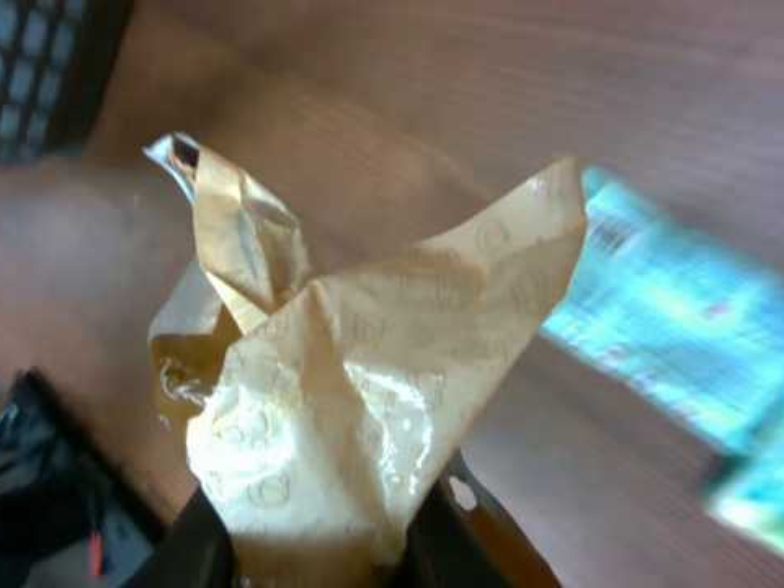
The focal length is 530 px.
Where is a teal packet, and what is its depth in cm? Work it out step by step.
Position in the image: (678, 317)
Edges: (643, 395), (726, 249)
Size in the image = √((726 - 643)² + (395 - 249)²) = 168 px
Real size ≈ 7.8 cm
Depth = focal length × real size / size in the image = 530 × 7.8 / 168 = 24.6 cm
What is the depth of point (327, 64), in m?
0.346
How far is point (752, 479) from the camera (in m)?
0.235
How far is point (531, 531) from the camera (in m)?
0.292
